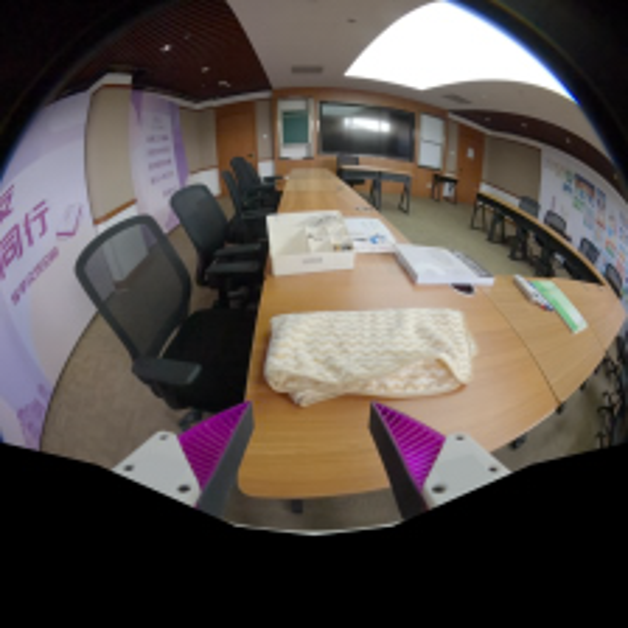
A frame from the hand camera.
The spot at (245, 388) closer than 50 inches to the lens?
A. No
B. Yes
B
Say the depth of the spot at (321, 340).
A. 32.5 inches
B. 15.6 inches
B
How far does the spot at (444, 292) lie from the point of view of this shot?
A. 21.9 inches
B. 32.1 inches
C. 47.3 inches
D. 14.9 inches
A
